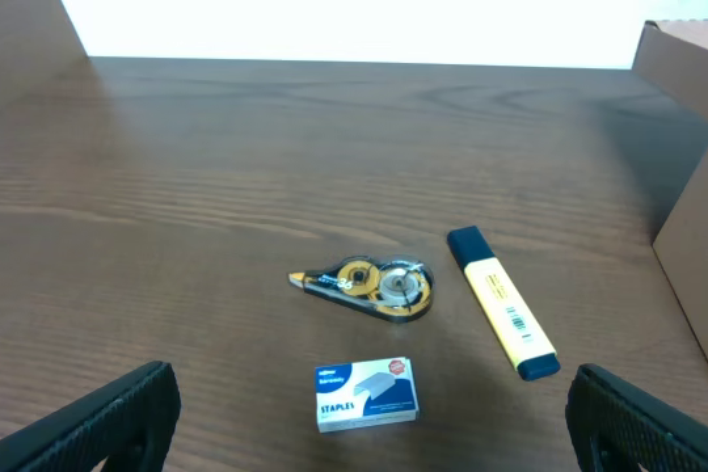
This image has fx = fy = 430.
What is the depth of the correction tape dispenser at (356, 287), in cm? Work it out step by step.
Real size ≈ 9.5 cm
Edges: (291, 283), (431, 292)
Size in pixels = √((431 - 291)² + (292 - 283)²) = 140 px
Distance from the camera = focal length × real size / size in pixels = 430 × 9.5 / 140 = 29.2 cm
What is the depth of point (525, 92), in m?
0.501
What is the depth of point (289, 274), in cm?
30.5
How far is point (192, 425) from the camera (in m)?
0.228
